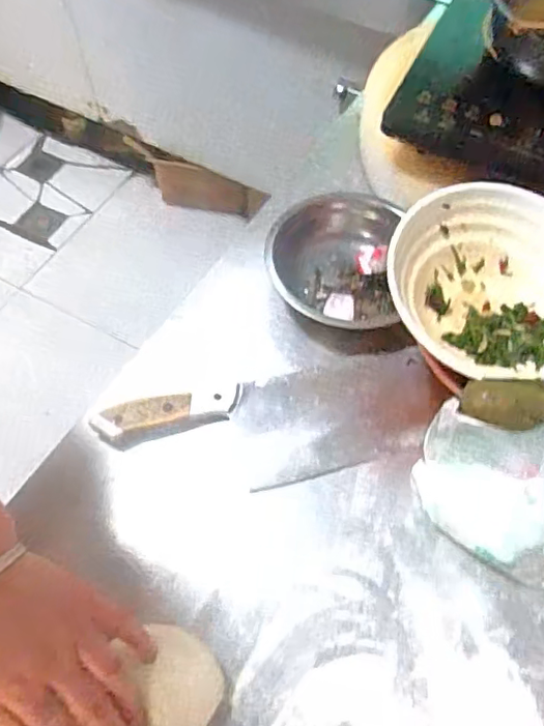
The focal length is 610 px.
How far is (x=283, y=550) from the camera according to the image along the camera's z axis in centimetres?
48.4

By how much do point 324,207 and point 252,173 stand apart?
0.921 m

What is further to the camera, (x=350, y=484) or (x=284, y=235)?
(x=284, y=235)

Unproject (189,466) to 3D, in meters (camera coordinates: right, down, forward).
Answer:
(-0.070, 0.087, 0.515)

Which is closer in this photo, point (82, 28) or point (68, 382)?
point (82, 28)

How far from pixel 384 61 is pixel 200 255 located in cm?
99.1

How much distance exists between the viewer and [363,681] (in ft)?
1.431

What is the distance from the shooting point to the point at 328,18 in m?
1.013

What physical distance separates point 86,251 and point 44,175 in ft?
1.119

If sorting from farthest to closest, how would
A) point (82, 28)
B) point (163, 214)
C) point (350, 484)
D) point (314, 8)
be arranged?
1. point (163, 214)
2. point (82, 28)
3. point (314, 8)
4. point (350, 484)

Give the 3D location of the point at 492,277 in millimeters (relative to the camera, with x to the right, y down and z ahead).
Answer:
(199, -78, 541)

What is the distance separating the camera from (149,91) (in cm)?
141.8

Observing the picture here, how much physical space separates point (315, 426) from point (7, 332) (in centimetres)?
130.0

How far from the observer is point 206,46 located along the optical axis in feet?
3.987

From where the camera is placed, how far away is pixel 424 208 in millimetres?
514

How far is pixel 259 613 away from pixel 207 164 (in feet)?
4.232

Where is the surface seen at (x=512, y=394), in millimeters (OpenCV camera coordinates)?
(161, 21, 400)

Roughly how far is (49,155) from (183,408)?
1616 mm

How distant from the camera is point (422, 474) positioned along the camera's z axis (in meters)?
0.511

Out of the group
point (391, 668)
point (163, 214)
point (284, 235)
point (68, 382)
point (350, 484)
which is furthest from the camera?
point (163, 214)

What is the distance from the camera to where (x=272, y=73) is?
3.941ft

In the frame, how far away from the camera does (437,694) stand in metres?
0.432

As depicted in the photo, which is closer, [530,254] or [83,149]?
[530,254]
